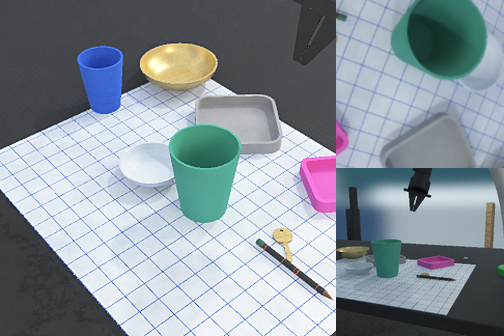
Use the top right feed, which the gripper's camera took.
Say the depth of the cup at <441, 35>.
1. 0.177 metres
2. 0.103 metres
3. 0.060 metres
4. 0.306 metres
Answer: 4
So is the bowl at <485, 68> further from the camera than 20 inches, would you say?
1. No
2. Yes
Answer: 1
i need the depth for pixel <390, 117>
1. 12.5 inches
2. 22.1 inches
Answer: 1
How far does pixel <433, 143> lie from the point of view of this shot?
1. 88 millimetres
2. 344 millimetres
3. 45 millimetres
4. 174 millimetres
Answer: 2
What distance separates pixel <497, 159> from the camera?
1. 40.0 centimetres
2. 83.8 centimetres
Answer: 1
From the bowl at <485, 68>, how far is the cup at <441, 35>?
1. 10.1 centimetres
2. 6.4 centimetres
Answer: 1
